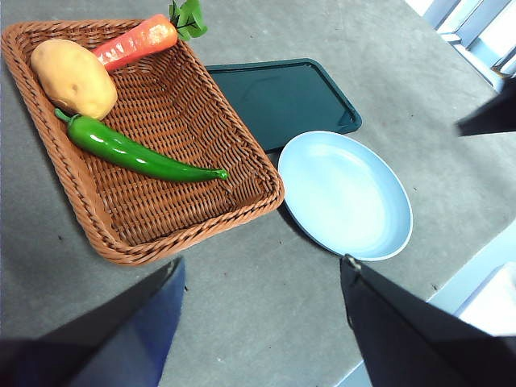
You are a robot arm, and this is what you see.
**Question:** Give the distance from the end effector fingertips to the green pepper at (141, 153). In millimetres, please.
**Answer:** About 274 mm from the green pepper at (141, 153).

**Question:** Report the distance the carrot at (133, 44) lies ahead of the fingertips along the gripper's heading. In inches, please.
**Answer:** 13.0 in forward.

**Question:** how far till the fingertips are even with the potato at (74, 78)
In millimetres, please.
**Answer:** The potato at (74, 78) is 253 mm ahead.

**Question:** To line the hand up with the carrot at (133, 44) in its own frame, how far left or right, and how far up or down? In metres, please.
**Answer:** It's 0.146 m left and 0.084 m up in the gripper's frame.

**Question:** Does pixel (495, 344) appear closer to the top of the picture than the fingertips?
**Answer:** No.

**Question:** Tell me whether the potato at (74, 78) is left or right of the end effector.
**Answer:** Going by the photo, left.

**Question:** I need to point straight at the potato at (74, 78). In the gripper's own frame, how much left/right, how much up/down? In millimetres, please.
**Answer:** The sideways and vertical offset from the gripper's axis to the potato at (74, 78) is 181 mm left and 52 mm up.

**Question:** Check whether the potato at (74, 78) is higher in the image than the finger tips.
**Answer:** Yes.

